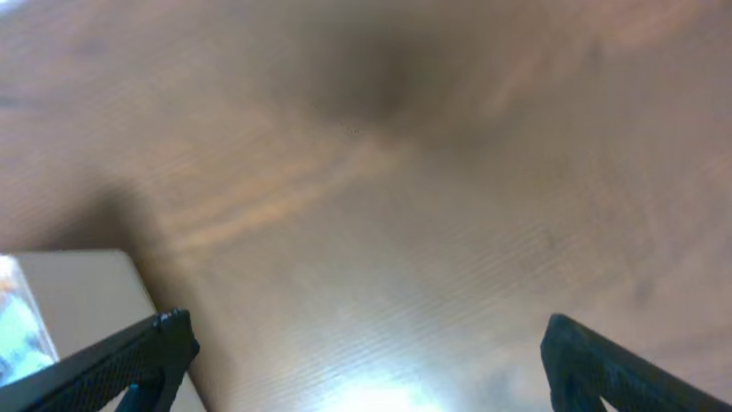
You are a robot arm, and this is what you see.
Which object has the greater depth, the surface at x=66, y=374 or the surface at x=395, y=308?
The surface at x=395, y=308.
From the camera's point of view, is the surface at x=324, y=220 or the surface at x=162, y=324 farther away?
The surface at x=324, y=220.
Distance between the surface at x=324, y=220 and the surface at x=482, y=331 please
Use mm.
152 mm.
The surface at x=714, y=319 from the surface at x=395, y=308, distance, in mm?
227 mm.
